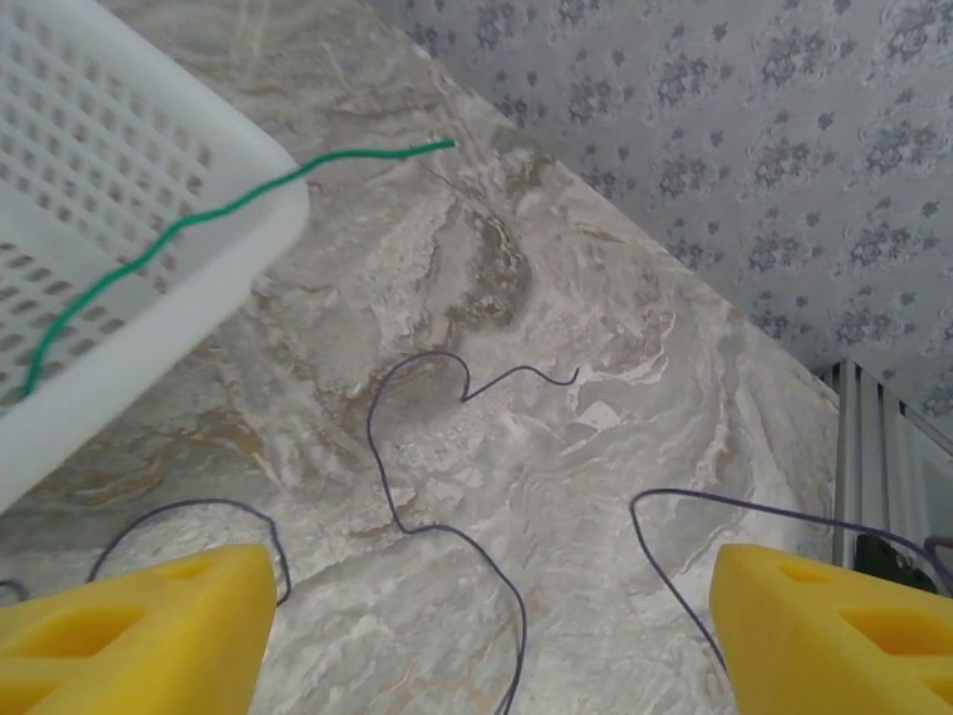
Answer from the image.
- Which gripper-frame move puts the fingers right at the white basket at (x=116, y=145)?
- Left by 15.2 centimeters; up by 4.9 centimeters; forward by 17.8 centimeters.
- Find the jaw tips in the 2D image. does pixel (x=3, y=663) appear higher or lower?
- Lower.
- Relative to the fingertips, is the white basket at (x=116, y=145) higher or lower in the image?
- Higher.
